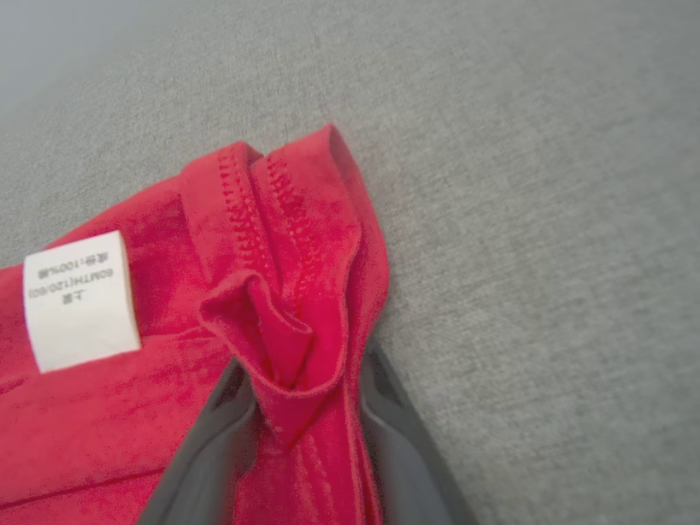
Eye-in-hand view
I'm about to grab the white care label near <80, 313>. How wide is it in centimeters? -> Approx. 2.7 centimetres.
Depth reading at the white care label near <80, 313> in centimeters? -> Approx. 10.1 centimetres.
